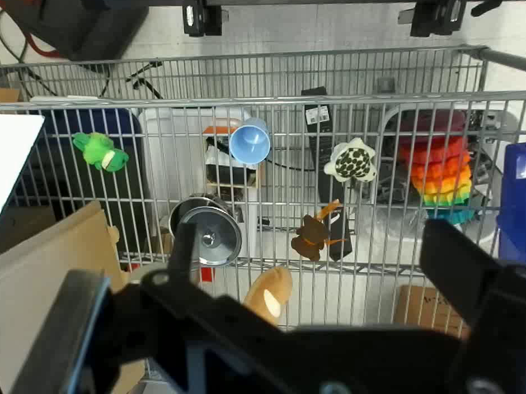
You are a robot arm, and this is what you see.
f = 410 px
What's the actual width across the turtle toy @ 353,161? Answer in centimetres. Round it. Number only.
6
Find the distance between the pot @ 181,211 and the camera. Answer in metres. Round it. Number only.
0.60
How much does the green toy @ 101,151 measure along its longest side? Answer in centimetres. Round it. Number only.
8
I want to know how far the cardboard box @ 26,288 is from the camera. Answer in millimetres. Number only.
556
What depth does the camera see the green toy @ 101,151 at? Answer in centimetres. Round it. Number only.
58
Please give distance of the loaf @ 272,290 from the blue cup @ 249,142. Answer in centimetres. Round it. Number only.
22
